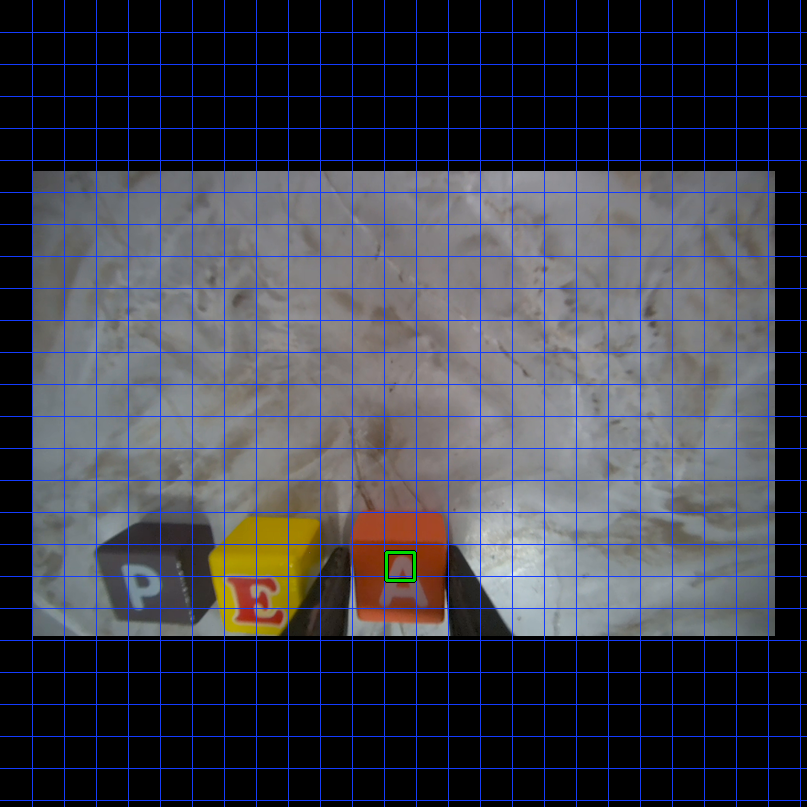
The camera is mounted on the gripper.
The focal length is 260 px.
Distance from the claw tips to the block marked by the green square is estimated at 15 mm.
